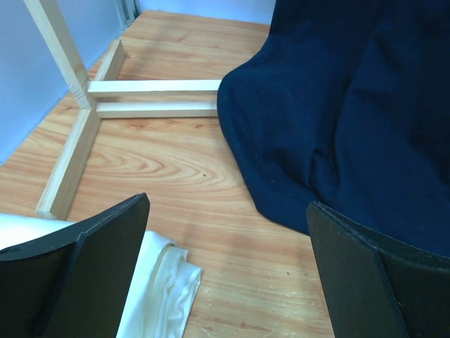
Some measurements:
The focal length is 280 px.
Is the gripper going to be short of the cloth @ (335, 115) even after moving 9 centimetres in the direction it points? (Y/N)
Y
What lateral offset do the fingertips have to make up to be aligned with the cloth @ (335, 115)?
0.101 metres right
